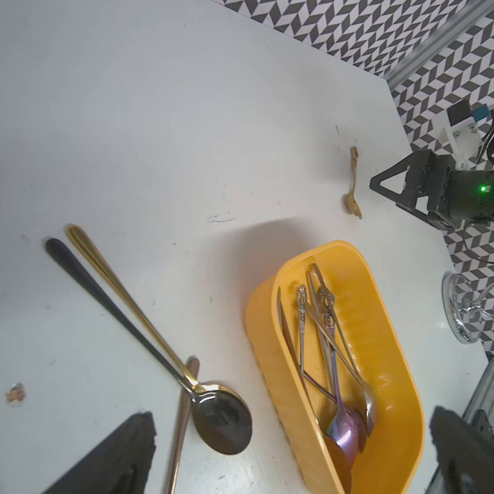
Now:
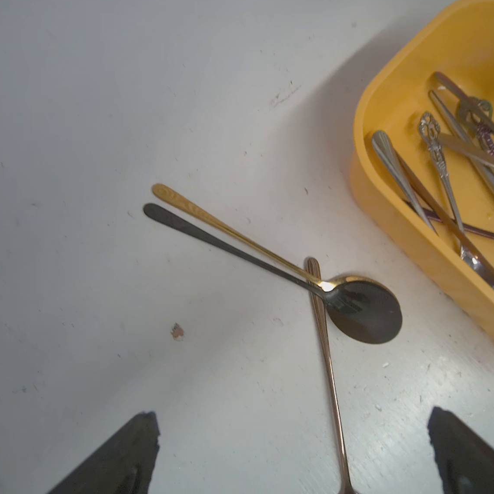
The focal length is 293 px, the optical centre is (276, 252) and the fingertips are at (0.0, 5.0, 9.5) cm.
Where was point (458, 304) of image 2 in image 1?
[285, 431]
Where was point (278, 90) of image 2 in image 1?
[217, 212]
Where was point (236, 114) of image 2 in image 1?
[179, 209]
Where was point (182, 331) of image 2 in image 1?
[23, 394]
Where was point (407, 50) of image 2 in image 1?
[312, 251]
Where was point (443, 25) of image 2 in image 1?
[330, 247]
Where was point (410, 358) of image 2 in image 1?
[241, 473]
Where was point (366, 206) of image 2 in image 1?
[252, 332]
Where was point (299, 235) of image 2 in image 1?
[191, 334]
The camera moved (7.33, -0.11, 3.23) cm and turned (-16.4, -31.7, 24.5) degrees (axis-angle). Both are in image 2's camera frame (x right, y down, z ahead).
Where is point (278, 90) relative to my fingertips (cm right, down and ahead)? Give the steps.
In image 1: (217, 212)
Lens distortion: small
Corrected for the turn = (217, 212) rotated by (16.4, 31.7, -24.5) degrees = (349, 114)
Disparity in x = 349 - 278 = 71 px
Pixels from centre = 349 - 276 = 73 px
Depth = (focal length · move right - pixels from centre · move ahead) / disparity = (293 · 7.33 - 73 · 3.23) / 71 = (2147.69 - 235.79) / 71 = 1911.9 / 71 = 26.9 cm
Right of the camera ≈ 0.2 cm
Down from the camera ≈ -14.0 cm
Offset = (right, down, depth) - fingertips = (0.2, -14.0, 26.9) - (0.0, 5.0, 9.5) = (0.2, -19.0, 17.4) cm
Between the fingers? no
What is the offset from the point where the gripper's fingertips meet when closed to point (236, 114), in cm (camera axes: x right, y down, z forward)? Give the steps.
In image 1: (179, 209)
Lens distortion: small
Corrected for the turn = (179, 209) rotated by (16.4, 31.7, -24.5) degrees = (312, 133)
Disparity in x = 312 - 236 = 76 px
Pixels from centre = 312 - 276 = 36 px
Depth = (focal length · move right - pixels from centre · move ahead) / disparity = (293 · 7.33 - 36 · 3.23) / 76 = (2147.69 - 116.28) / 76 = 2031.41 / 76 = 26.7 cm
Right of the camera ≈ -3.6 cm
Down from the camera ≈ -11.8 cm
Offset = (right, down, depth) - fingertips = (-3.6, -11.8, 26.7) - (0.0, 5.0, 9.5) = (-3.6, -16.8, 17.2) cm
Between the fingers? no
